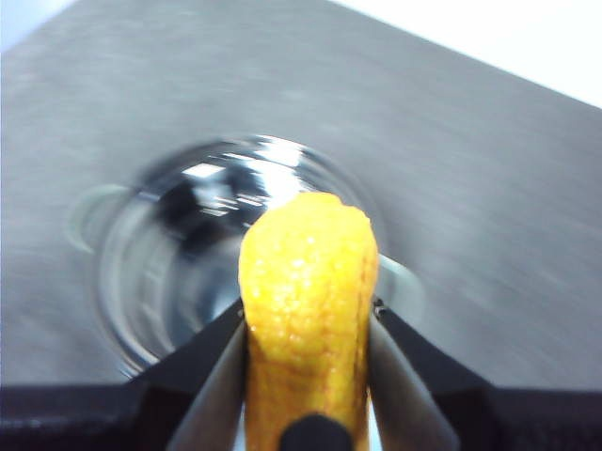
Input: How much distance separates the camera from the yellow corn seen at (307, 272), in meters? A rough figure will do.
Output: 0.10 meters.
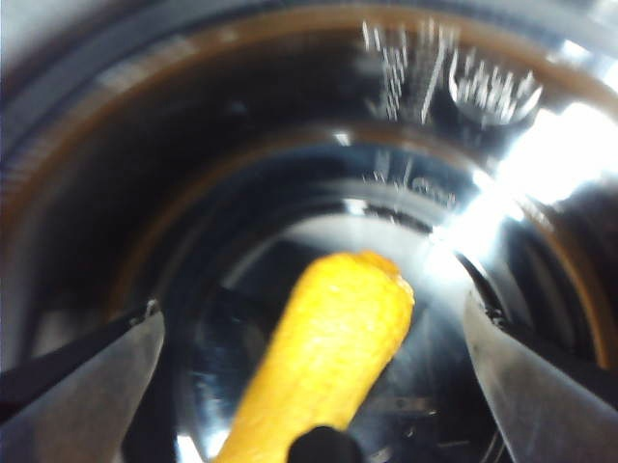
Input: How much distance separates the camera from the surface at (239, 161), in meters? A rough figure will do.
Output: 0.17 meters.
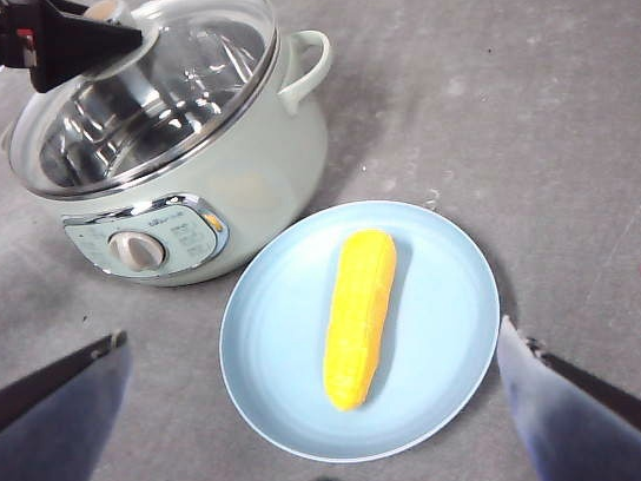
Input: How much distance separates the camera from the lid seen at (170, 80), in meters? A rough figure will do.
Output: 0.52 meters.
